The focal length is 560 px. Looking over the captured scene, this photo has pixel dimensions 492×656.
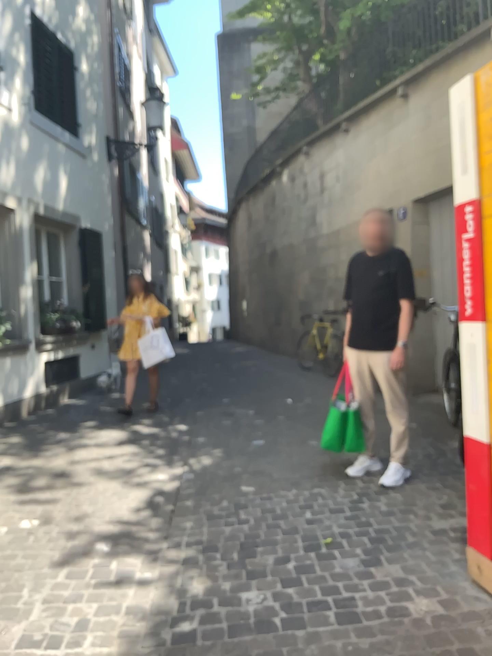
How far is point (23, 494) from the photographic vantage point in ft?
12.6

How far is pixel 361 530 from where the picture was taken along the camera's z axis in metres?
3.03

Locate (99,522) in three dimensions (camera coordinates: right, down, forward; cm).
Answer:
(-89, 119, 336)

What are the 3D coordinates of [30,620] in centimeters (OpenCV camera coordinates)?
(-90, 123, 232)

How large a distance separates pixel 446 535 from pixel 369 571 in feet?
1.80

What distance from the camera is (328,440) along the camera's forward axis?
408cm

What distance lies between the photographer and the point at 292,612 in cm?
231

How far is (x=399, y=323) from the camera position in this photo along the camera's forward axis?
3750 mm

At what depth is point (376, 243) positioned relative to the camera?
3.79 meters

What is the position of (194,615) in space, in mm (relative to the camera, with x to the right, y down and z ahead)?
(-220, 1215, 2336)

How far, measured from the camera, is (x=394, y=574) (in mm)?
2547

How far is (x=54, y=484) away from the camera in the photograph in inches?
161

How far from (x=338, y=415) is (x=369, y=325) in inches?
30.9

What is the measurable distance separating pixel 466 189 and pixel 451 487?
213cm

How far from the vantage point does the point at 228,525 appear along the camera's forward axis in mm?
3221

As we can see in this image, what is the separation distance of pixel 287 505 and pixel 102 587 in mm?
1279

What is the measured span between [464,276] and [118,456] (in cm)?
349
